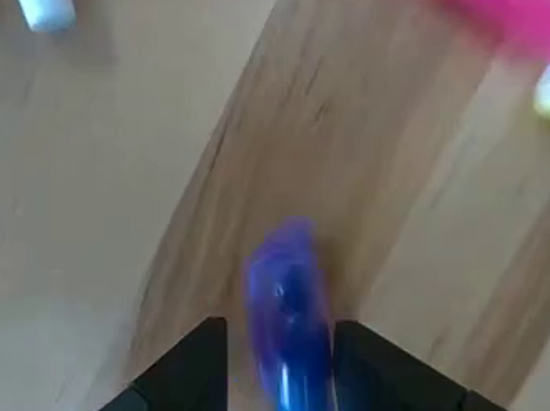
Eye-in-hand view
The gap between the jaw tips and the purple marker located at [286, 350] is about 4 millimetres.
